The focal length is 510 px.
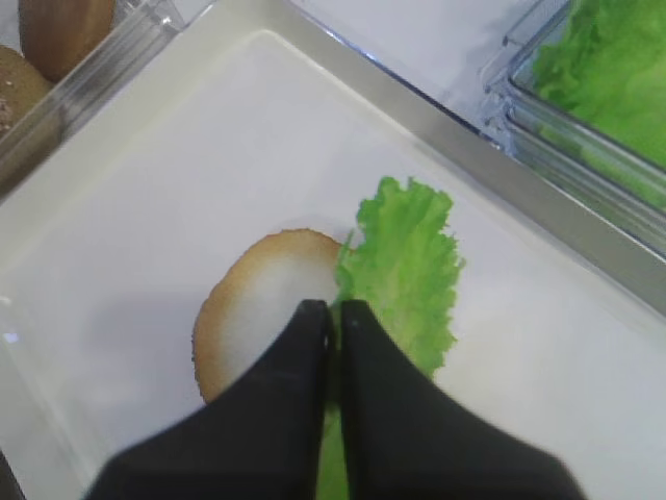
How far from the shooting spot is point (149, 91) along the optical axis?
29.8 cm

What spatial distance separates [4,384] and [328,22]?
26.4 centimetres

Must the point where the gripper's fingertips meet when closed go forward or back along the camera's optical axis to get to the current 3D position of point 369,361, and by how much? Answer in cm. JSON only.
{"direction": "back", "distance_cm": 3.5}

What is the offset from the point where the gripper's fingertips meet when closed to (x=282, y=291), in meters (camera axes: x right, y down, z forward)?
(-0.024, 0.001, 0.110)

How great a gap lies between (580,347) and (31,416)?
26.0 cm

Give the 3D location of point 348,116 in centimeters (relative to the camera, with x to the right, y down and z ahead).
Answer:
(0.7, -6.4, 27.8)

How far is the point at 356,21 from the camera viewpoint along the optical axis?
29.7 centimetres

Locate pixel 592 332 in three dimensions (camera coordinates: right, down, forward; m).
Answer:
(0.105, 0.040, 0.210)

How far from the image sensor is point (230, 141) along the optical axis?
0.957 feet

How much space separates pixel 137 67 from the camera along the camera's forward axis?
0.291 meters

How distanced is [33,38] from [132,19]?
90 mm

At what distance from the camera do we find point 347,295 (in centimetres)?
14.2

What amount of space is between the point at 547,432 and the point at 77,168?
279 millimetres

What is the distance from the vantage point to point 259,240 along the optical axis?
10.43 inches

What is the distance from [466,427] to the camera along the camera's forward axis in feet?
0.214

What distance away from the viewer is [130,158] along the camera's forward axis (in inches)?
12.04

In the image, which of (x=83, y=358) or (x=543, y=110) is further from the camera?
(x=83, y=358)

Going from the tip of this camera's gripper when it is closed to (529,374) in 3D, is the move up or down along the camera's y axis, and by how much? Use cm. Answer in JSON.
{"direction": "down", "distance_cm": 3.3}

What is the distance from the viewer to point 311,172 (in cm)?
27.2

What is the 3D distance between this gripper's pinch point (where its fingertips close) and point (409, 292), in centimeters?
3.9

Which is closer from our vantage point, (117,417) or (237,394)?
(237,394)

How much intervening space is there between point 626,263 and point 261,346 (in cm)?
15.5

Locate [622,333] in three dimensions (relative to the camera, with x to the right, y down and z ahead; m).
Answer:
(0.116, 0.040, 0.206)

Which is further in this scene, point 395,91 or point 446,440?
point 395,91

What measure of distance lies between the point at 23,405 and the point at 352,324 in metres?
0.234

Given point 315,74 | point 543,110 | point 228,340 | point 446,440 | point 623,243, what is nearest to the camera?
point 446,440

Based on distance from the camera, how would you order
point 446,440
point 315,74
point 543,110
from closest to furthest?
point 446,440, point 543,110, point 315,74
